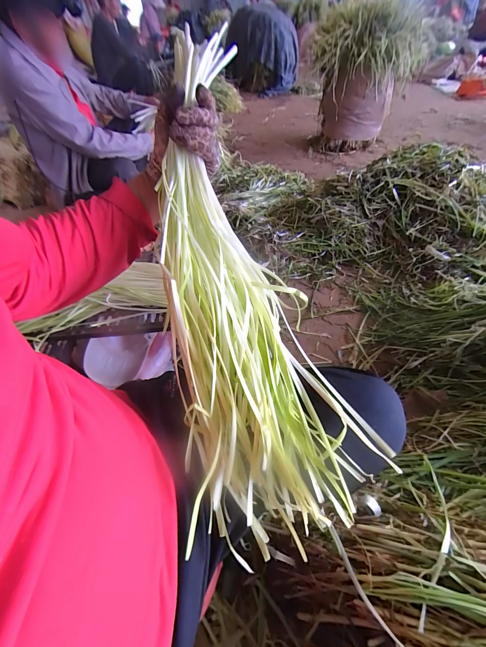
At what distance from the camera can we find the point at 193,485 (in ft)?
0.88

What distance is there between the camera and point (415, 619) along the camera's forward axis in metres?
0.29

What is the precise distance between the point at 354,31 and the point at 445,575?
264.0cm

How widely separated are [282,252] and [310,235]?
19.8 centimetres

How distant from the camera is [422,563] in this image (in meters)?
0.33

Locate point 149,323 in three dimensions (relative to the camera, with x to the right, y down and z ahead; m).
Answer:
(-0.209, 0.000, 0.599)

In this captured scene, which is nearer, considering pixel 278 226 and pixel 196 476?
pixel 196 476

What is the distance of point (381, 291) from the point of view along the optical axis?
1120 millimetres

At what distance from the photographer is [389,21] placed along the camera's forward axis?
1786 mm

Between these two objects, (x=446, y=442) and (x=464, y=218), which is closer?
(x=446, y=442)

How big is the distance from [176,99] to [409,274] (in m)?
1.17

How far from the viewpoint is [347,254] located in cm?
124.1

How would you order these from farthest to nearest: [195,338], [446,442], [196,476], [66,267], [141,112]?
[141,112] > [446,442] > [66,267] > [195,338] > [196,476]

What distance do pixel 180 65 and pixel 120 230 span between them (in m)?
0.28

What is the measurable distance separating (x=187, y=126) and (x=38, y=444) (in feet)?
1.26

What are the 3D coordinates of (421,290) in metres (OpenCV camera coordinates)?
(0.739, -0.139, 1.116)

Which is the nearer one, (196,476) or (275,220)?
(196,476)

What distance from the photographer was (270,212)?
1.52 m

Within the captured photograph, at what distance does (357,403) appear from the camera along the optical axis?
29.0cm

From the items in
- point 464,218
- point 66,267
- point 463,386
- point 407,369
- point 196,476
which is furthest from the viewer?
point 464,218

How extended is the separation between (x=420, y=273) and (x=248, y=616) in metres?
1.25

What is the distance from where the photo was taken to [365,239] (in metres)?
1.27

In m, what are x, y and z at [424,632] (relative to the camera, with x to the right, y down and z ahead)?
(0.194, 0.329, 0.286)
